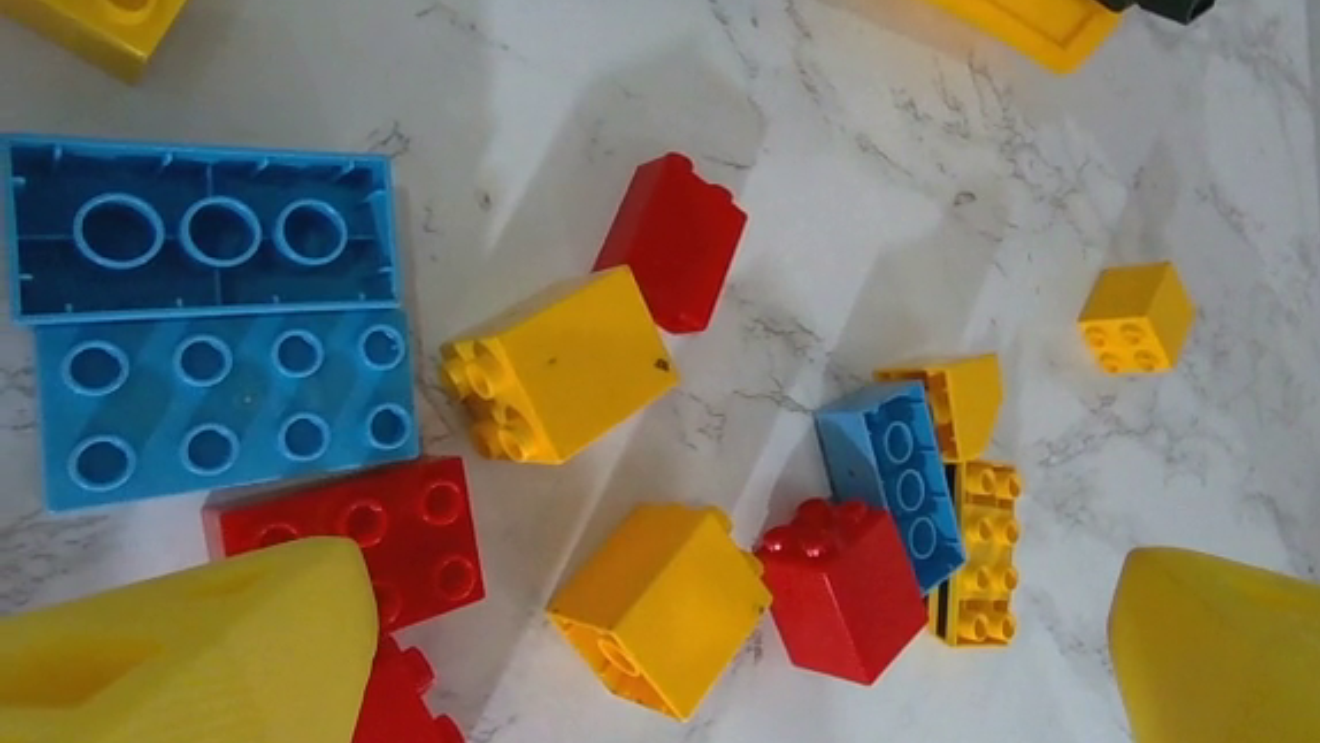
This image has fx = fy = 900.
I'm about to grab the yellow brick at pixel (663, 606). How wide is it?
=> about 2.0 inches
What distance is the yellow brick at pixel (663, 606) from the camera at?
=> about 8.2 inches
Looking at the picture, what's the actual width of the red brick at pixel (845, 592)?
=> about 1.7 inches
